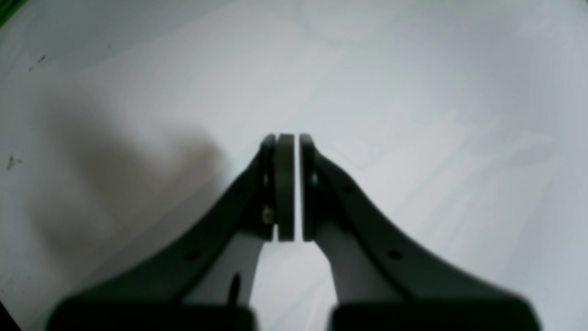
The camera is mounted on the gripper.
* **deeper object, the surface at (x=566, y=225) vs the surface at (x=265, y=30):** The surface at (x=265, y=30)
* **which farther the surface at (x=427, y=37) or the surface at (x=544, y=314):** The surface at (x=427, y=37)
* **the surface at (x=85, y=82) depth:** 0.258 m
